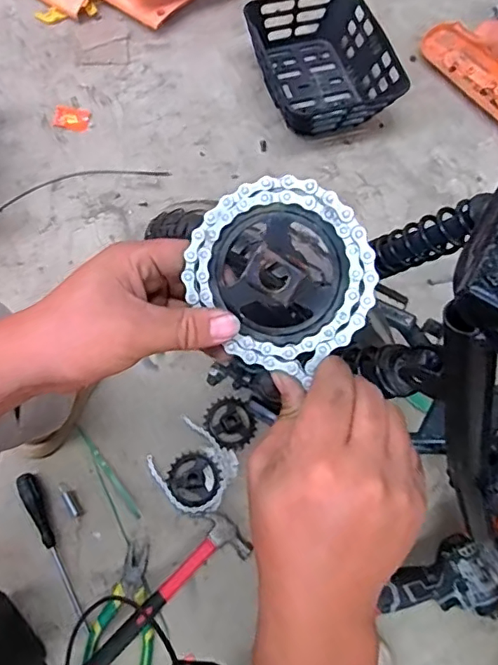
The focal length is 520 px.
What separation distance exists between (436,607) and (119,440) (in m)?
0.525

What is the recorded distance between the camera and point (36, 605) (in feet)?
2.481

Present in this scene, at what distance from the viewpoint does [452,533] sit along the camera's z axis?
0.829 meters

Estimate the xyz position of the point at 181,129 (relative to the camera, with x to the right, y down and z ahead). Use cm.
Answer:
(-13.7, -41.0, 101.7)

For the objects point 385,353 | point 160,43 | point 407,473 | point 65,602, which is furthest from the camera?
point 160,43

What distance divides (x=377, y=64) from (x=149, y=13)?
0.491 metres

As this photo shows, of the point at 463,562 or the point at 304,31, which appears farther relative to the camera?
the point at 304,31

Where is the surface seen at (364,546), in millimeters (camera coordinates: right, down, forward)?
(54, 101, 261)

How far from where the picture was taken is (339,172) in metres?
1.021

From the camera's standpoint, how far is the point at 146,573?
31.09 inches

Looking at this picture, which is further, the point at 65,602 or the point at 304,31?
the point at 304,31

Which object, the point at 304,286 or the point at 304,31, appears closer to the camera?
the point at 304,286

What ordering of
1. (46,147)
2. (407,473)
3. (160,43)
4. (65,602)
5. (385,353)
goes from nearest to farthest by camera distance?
(407,473), (385,353), (65,602), (46,147), (160,43)

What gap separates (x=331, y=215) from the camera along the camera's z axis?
288 mm

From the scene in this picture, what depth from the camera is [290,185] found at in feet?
0.946

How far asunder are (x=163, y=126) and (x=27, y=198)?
305mm

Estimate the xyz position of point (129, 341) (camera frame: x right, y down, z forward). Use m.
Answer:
(-0.066, 0.005, 0.283)

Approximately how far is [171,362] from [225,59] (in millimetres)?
669

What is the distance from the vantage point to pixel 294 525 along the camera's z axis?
26.3cm

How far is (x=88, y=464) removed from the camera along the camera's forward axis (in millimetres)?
817

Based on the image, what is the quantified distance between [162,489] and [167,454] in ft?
0.172

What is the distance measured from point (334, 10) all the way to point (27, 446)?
40.89 inches

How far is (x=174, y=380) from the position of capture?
86.5 centimetres
